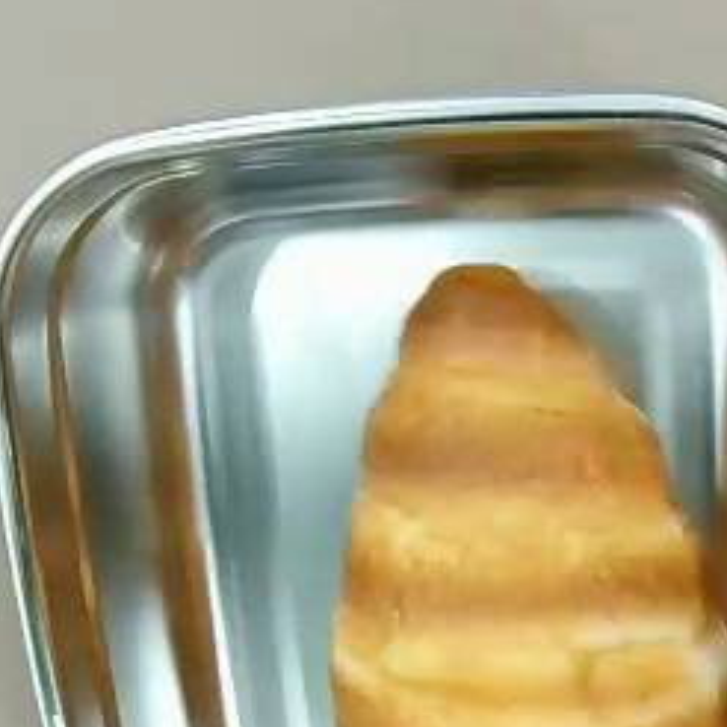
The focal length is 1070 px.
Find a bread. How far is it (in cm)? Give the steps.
Location: (527, 651)
Edges: (336, 703), (710, 582)
Span in the image = √((710 - 336)² + (703 - 582)²) = 393 px
True span ≈ 6.3 cm
Distance = focal length × true span / span in the image = 1070 × 6.3 / 393 = 17.2 cm
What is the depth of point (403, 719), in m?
0.163
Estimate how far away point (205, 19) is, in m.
0.182
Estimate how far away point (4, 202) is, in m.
0.195
